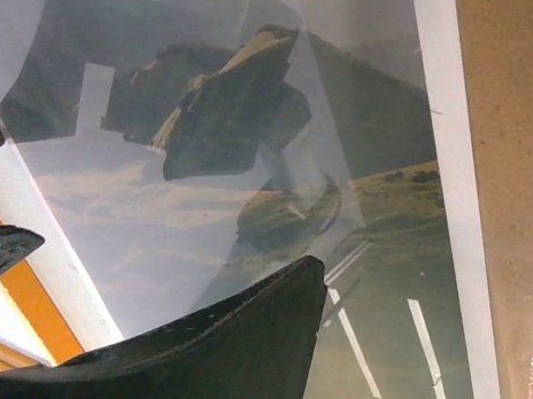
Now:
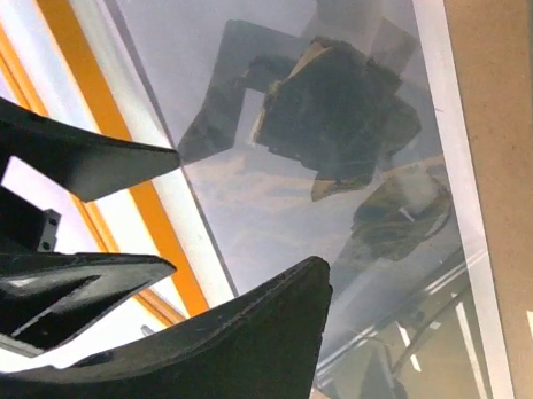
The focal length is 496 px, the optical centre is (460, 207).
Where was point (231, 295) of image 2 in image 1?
[111, 325]
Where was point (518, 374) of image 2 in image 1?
[508, 381]
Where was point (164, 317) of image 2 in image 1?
out of view
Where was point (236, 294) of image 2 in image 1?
[120, 324]
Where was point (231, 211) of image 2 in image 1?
[118, 229]
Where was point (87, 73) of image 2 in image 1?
out of view
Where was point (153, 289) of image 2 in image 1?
out of view
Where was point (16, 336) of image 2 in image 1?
out of view
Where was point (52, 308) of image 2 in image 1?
out of view
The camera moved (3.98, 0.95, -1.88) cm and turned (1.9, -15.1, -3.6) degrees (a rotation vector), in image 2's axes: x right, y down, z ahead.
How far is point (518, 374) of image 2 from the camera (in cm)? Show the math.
Same point in image 1: (508, 381)
Lens distortion: small
Corrected for the turn = (508, 381) rotated by (-1.9, 15.1, 3.6) degrees = (635, 418)
Shift in x = 635 - 518 = 117 px
Pixels from centre = 635 - 460 = 175 px
Depth = (focal length * move right - pixels from centre * move ahead) / shift = (496 * 3.98 - 175 * (-1.88)) / 117 = (1974.08 - (-329)) / 117 = 2303.08 / 117 = 19.7 cm
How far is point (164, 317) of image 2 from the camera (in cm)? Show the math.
Same point in image 1: out of view, so can't triangulate
Depth by eye ≈ 63.1 cm
